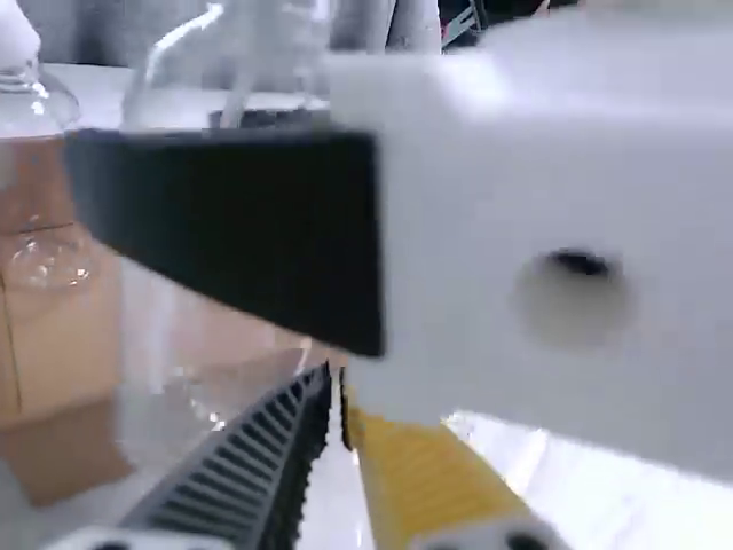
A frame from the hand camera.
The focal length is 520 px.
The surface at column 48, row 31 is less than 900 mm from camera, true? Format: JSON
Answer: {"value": true}
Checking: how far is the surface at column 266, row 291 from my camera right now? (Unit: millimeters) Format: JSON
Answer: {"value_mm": 66}
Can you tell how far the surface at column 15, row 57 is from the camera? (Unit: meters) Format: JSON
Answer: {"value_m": 0.178}
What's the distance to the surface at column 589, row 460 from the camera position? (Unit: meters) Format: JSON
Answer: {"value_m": 0.248}
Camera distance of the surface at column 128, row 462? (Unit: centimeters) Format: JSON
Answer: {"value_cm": 20.0}
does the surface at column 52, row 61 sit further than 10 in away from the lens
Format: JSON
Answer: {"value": true}
